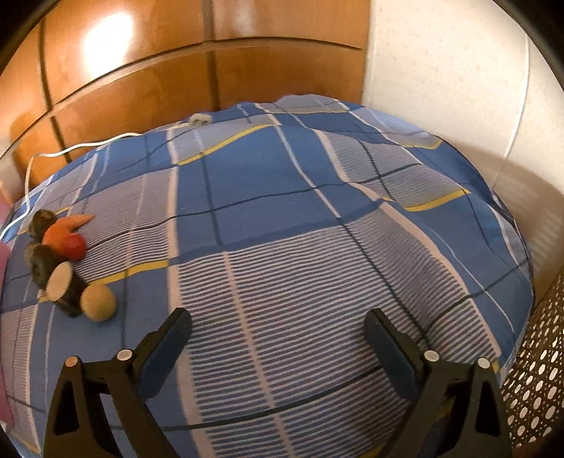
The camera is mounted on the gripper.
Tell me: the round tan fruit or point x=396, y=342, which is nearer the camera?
point x=396, y=342

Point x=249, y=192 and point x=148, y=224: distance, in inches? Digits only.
3.8

